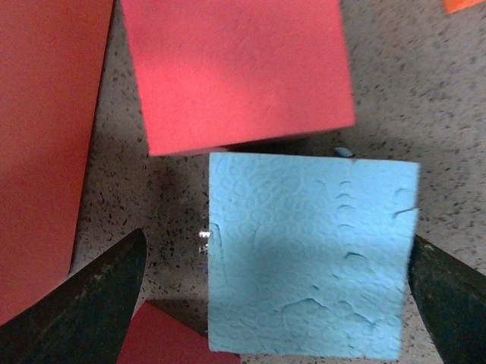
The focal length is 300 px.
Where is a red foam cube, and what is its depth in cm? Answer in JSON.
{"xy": [231, 72], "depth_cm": 7.9}
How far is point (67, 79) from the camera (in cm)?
10.8
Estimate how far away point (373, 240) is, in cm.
8.2
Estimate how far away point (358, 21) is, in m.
0.136
